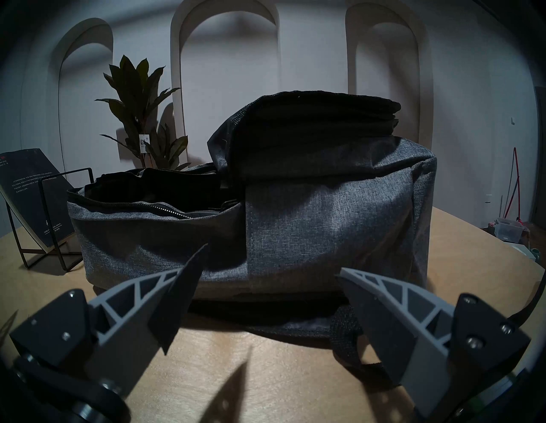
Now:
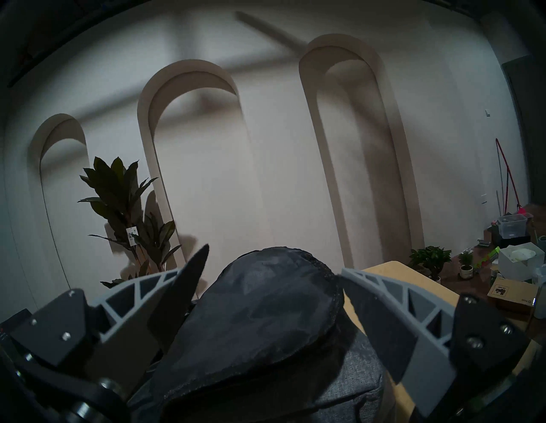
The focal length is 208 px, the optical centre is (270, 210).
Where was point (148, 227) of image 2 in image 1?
[161, 139]
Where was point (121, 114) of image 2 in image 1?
[155, 22]
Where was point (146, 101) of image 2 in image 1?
[182, 14]
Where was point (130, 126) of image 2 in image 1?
[161, 35]
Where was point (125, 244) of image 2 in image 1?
[134, 152]
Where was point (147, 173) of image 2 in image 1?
[169, 83]
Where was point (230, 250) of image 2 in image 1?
hidden
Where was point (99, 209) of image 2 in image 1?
[116, 110]
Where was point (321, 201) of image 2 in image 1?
hidden
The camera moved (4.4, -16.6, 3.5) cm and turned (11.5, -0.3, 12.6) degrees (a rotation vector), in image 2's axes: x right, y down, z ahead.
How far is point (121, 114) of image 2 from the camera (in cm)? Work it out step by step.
In image 1: (155, 22)
Lens distortion: too large to triangulate
Depth by eye ≈ 142.5 cm
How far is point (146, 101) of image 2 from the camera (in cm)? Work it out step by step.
In image 1: (182, 14)
Lens distortion: too large to triangulate
Depth by eye ≈ 153.7 cm
